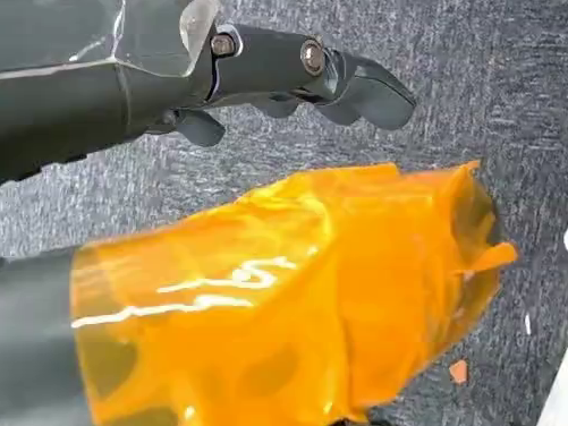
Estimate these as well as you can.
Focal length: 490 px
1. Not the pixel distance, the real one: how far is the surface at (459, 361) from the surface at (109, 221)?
63.3 cm.
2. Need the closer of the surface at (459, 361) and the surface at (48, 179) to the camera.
The surface at (459, 361).
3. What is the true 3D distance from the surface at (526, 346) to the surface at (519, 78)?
33.1 cm.
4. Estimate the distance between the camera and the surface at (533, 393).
58.6 cm.
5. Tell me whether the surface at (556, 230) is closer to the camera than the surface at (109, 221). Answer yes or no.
Yes.
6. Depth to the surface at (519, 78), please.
60.4 cm.
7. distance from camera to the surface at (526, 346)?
59.0 cm.
